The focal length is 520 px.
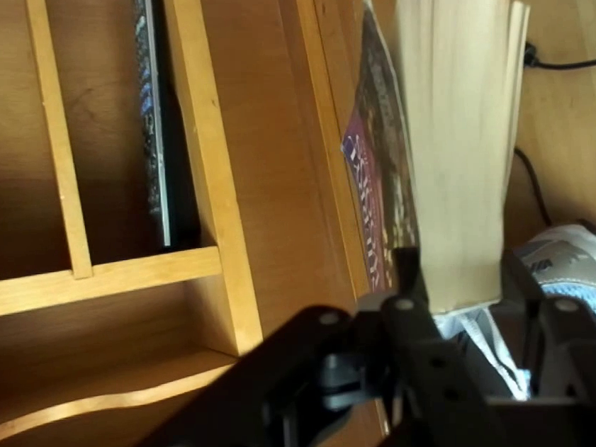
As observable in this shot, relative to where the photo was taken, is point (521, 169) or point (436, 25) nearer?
point (436, 25)

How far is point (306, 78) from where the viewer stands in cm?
52.8

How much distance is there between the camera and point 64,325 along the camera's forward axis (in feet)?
1.45

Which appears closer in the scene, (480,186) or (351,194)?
(480,186)

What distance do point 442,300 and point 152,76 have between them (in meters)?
0.29

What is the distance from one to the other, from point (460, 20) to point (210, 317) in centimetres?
30.7

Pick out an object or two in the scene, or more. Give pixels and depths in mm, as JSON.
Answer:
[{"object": "remote", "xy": [152, 112], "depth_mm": 374}]

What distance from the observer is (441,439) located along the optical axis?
0.07 metres

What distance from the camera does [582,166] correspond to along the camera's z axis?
0.894 feet

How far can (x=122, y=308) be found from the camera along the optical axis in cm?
45.8

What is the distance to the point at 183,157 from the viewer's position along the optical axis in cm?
37.6

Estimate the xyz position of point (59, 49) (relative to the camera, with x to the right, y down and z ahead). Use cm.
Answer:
(-19.7, -14.6, 46.2)

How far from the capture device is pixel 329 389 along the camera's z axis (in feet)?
0.39

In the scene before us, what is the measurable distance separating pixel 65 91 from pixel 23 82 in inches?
1.29

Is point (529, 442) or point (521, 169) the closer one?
point (529, 442)

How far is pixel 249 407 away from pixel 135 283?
0.25 m

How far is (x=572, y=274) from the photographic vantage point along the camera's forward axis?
0.22 metres

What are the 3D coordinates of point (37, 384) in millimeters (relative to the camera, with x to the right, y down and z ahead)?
(-197, 123, 422)
